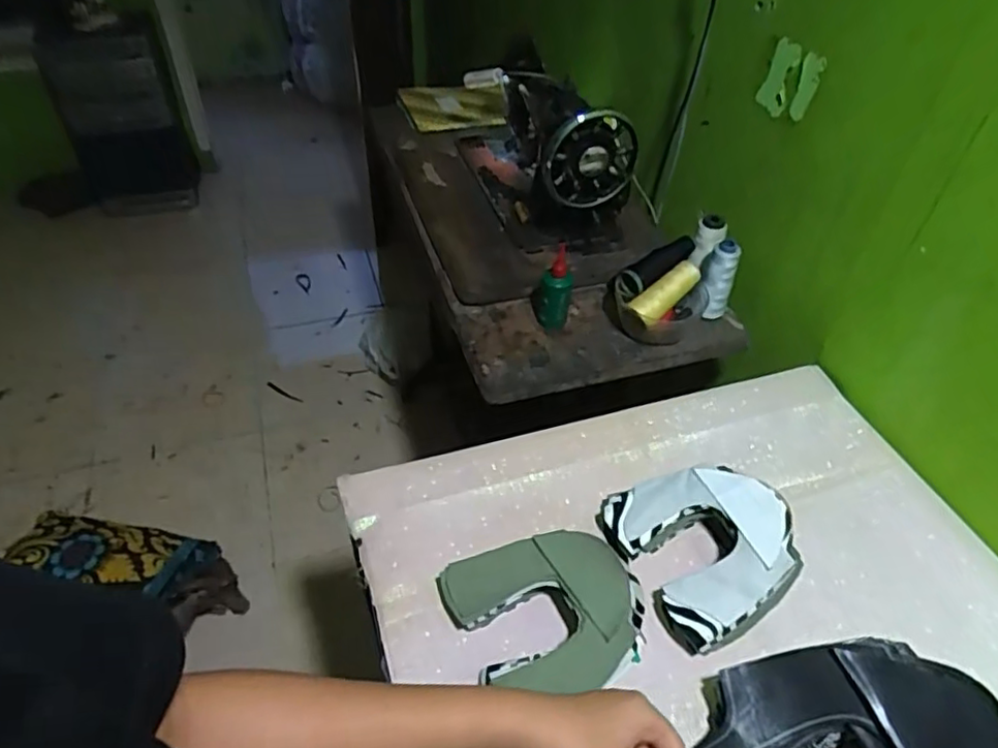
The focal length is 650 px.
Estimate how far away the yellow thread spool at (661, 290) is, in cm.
87.7
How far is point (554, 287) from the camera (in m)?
0.86
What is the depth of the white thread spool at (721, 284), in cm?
89.1
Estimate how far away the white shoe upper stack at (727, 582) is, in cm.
62.9
